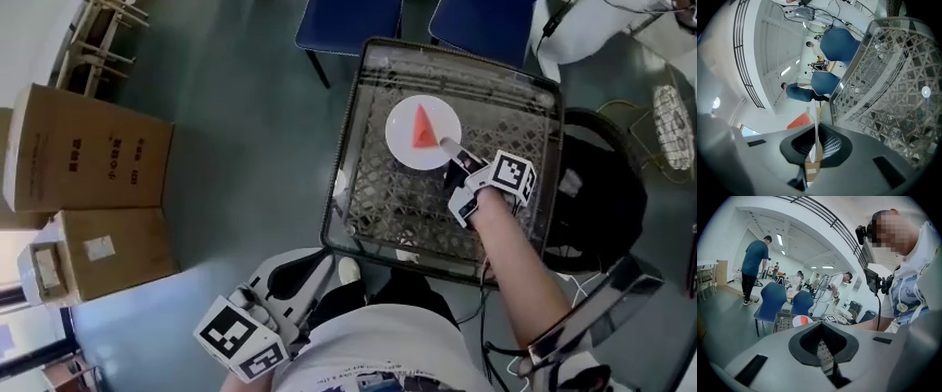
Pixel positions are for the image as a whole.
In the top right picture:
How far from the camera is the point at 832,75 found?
0.776 m

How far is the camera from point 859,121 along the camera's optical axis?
0.630 feet

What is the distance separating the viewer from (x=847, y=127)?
0.246 m

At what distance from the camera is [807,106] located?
12.651ft

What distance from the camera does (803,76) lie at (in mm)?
6355

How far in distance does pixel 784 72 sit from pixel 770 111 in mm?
2244

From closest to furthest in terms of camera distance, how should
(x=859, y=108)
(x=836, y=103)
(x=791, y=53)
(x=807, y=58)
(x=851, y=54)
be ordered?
(x=859, y=108)
(x=836, y=103)
(x=851, y=54)
(x=791, y=53)
(x=807, y=58)

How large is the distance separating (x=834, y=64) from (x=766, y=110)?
403.0cm

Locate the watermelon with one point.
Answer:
(800, 121)

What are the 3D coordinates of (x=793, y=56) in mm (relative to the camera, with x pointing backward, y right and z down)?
(-3867, -2019, -3266)

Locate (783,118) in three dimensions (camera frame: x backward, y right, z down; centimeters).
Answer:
(-278.3, -198.4, 121.9)

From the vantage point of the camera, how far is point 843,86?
1.158 feet

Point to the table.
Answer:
(888, 107)

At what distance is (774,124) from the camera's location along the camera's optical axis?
93.63 inches

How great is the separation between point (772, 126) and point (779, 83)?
8.178 feet

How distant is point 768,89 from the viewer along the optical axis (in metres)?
2.094

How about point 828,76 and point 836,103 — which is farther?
point 828,76

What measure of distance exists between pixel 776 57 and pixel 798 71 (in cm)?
416.1

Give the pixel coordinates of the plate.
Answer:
[816,130]
